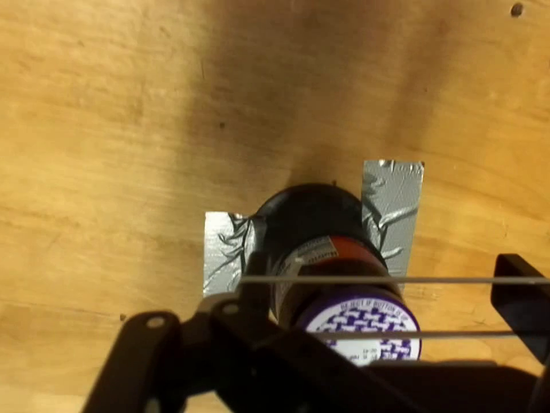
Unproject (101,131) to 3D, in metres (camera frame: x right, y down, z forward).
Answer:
(-0.117, -0.050, 0.293)

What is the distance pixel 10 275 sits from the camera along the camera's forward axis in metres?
0.32

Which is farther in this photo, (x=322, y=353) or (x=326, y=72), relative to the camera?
(x=326, y=72)

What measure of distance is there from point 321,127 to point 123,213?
6.10 inches

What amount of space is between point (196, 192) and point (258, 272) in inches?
7.07

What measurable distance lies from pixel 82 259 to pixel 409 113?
263mm

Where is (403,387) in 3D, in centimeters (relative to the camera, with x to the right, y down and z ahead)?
(2.7, 3.8, 8.6)

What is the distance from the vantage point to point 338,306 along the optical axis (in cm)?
19.0

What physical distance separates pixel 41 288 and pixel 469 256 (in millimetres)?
336

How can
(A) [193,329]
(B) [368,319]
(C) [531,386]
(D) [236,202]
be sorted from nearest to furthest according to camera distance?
(C) [531,386] → (A) [193,329] → (B) [368,319] → (D) [236,202]

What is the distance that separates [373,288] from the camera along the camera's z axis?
19.9cm

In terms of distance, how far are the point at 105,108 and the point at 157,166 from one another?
0.161ft

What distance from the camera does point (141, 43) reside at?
27.9 cm

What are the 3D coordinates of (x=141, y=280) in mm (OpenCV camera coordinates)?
(-100, 56, 326)

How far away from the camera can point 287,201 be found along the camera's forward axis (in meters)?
0.31

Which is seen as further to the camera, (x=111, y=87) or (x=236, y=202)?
(x=236, y=202)

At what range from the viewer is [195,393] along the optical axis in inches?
4.55

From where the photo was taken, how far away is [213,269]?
32.7 centimetres

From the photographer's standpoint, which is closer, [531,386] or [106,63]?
[531,386]

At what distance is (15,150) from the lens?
0.960 ft

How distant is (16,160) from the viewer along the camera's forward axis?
0.967 ft

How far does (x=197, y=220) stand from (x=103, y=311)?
4.03 inches

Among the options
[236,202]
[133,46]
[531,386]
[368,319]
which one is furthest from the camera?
[236,202]
